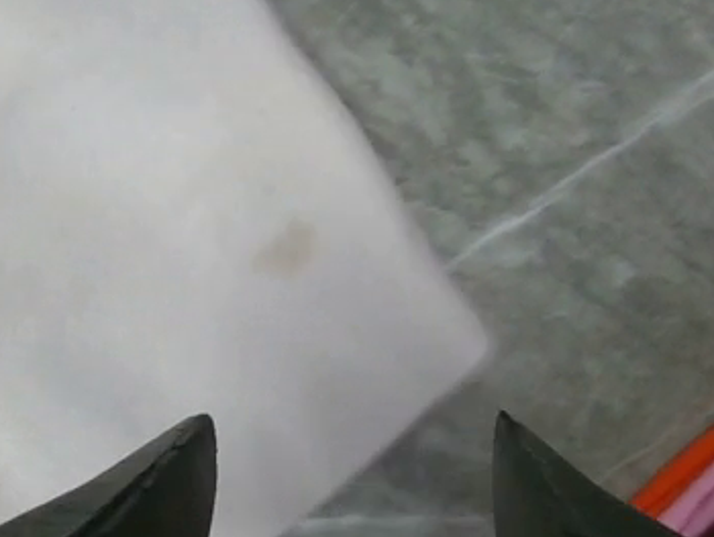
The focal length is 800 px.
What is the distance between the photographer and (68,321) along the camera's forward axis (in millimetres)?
205

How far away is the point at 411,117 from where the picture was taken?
0.735ft

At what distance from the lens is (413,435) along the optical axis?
0.239 metres

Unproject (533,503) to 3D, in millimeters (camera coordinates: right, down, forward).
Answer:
(22, 30, 99)

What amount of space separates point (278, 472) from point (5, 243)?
0.095m

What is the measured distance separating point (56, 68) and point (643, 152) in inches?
6.60

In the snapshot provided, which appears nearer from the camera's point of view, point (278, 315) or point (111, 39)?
point (111, 39)

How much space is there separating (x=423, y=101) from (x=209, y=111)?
58 mm

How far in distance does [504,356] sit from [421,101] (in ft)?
0.262

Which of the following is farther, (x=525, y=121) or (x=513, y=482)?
(x=525, y=121)

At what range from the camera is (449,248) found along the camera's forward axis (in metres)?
0.233

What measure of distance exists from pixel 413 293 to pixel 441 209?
0.99 inches

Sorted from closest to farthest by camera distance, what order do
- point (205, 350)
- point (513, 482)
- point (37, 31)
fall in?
1. point (513, 482)
2. point (37, 31)
3. point (205, 350)

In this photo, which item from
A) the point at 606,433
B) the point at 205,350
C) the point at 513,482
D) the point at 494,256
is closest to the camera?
the point at 513,482

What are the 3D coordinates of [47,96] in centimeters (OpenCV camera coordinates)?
(-7.4, -4.1, 19.7)

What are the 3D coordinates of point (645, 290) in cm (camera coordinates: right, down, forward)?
(9.3, 0.7, 25.5)

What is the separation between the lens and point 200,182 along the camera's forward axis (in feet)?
0.689

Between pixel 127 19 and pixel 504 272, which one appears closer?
pixel 127 19

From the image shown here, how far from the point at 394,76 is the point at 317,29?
0.95 inches

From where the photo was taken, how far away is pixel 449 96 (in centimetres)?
22.6

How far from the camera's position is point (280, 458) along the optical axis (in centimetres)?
22.7

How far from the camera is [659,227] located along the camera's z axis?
0.253 m

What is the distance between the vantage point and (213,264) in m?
0.214
